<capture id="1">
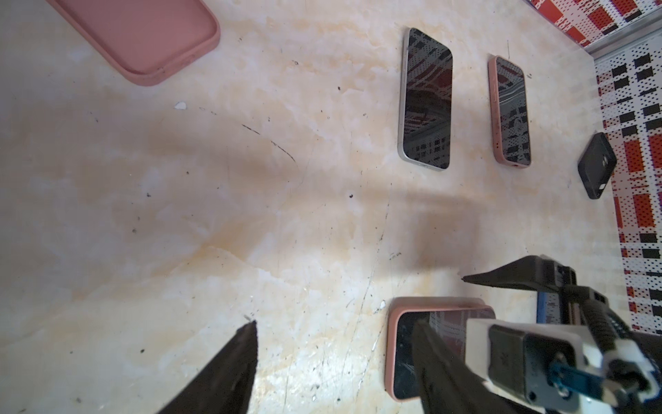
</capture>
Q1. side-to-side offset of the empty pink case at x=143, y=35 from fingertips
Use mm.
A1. About 126 mm to the left.

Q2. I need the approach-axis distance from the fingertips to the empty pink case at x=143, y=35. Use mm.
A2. 127 mm from the fingertips.

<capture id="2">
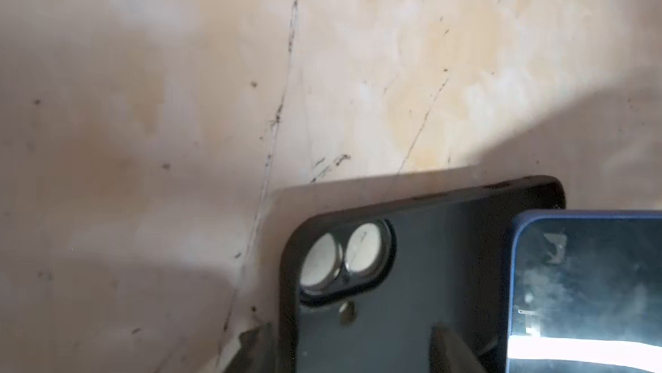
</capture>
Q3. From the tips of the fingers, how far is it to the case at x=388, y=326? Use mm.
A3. approx 41 mm

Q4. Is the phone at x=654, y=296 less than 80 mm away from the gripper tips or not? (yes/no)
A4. no

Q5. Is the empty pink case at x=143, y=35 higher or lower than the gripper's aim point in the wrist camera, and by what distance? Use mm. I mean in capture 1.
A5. Shift 112 mm up to line up.

